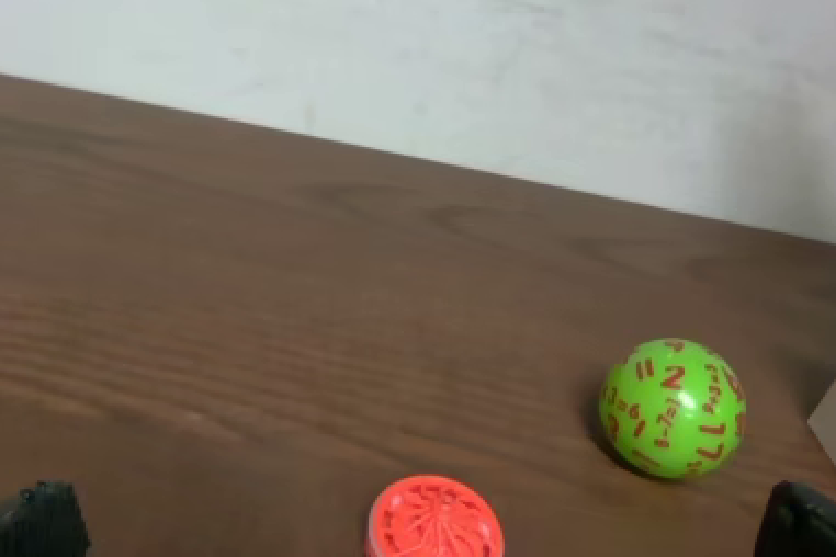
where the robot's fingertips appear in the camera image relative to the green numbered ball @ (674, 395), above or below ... below
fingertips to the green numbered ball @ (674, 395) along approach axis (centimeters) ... 19
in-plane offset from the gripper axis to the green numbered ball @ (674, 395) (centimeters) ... 12 to the right and 12 down
